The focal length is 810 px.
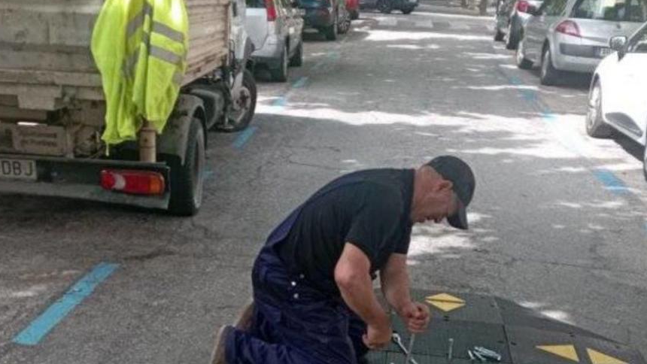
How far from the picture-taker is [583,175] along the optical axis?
26.6 feet

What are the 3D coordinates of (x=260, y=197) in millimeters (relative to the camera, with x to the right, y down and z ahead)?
(-518, 127, 6676)

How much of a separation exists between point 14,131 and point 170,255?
4.09 ft

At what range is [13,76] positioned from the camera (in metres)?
4.58

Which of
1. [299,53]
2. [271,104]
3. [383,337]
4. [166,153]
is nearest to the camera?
[383,337]

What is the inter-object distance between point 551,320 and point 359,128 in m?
5.40

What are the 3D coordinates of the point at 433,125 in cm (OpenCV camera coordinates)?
(137, -71, 1018)

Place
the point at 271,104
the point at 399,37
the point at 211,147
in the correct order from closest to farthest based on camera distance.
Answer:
the point at 211,147 < the point at 271,104 < the point at 399,37

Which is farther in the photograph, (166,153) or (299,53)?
(299,53)

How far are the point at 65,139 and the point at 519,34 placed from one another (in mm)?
15773

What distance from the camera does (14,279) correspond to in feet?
15.3

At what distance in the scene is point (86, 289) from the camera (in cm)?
460

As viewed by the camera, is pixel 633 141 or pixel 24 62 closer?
pixel 24 62

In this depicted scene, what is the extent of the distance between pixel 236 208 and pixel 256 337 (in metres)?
2.69

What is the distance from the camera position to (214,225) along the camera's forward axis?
5.88 meters

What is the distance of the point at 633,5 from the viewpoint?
13373 millimetres

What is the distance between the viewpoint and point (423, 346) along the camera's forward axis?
4.21 metres

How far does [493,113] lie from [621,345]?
7304 millimetres

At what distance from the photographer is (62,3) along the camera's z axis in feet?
14.7

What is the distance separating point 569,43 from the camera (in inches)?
522

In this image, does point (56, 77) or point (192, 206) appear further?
point (192, 206)

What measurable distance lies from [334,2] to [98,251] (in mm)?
15686

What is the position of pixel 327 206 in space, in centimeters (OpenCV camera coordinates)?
(2, 10, 322)
